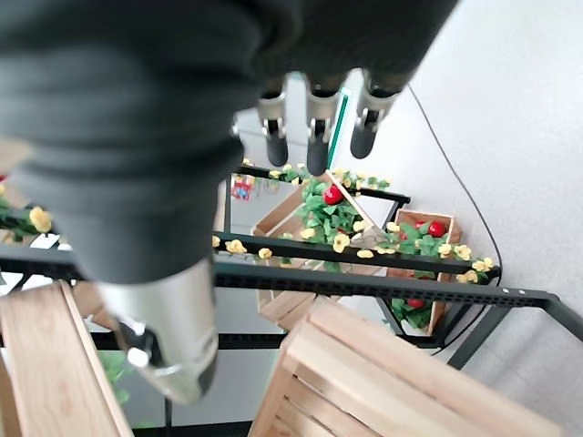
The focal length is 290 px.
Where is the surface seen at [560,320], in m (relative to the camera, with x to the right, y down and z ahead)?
(0.665, 0.210, 0.673)

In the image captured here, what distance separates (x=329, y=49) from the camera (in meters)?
0.080

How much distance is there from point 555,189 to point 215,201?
1028 mm

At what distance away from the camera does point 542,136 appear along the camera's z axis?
0.816m

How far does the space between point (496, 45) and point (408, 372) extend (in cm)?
117.8

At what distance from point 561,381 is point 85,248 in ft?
3.296

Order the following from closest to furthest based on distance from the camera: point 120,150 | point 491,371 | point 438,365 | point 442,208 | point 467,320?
point 120,150
point 438,365
point 491,371
point 467,320
point 442,208

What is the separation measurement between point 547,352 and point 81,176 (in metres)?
1.020

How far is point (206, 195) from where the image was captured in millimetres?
73

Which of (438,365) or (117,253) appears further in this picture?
(438,365)

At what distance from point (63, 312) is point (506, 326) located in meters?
1.062

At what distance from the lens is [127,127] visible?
0.055m

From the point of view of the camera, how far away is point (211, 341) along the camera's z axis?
4.23 inches

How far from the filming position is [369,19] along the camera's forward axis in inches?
2.91

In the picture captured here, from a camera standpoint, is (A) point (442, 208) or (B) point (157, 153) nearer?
(B) point (157, 153)

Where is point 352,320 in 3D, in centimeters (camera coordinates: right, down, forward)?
(14.0, 16.8, 54.9)

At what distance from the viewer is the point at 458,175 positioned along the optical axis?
1075mm

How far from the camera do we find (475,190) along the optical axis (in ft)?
3.256

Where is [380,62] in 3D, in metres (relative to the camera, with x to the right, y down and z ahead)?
(0.032, -0.053, 0.090)

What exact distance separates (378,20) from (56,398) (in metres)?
0.454

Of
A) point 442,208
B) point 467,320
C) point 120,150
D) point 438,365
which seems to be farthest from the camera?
point 442,208

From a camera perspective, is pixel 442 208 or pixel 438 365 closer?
pixel 438 365

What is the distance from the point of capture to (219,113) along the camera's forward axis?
0.063 m
